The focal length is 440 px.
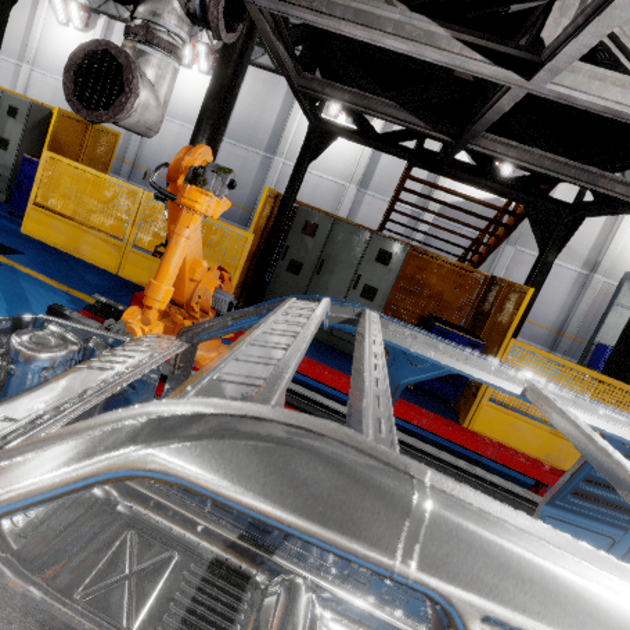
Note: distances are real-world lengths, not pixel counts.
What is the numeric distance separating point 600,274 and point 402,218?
9.12 metres

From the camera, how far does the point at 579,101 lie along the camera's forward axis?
9.46 ft

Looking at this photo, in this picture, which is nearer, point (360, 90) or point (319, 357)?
point (360, 90)

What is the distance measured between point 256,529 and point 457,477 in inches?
108

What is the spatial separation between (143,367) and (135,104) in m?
2.43

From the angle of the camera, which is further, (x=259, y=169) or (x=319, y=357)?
(x=259, y=169)

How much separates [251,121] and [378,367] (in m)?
23.6

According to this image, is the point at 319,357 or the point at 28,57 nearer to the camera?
the point at 319,357

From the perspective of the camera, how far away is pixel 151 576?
82.7 inches

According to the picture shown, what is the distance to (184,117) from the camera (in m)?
22.4

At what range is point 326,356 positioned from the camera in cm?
757

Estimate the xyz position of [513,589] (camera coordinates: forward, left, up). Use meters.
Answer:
(0.59, -0.23, -0.32)

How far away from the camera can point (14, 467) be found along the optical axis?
0.67m

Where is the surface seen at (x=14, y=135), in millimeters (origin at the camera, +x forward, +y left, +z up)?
(8225, 6188, 3712)

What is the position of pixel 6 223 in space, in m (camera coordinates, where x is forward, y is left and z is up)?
(7.31, 5.55, 1.65)

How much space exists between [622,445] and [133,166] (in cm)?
2566

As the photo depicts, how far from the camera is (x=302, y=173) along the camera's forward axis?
6.87 meters

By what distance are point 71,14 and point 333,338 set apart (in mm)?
25210

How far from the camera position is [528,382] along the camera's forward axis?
5.96 feet

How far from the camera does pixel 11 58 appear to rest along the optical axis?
2281 centimetres

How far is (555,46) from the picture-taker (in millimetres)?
2615

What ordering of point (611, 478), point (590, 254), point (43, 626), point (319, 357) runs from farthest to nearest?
point (590, 254) → point (319, 357) → point (43, 626) → point (611, 478)

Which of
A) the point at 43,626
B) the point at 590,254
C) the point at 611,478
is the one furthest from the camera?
the point at 590,254
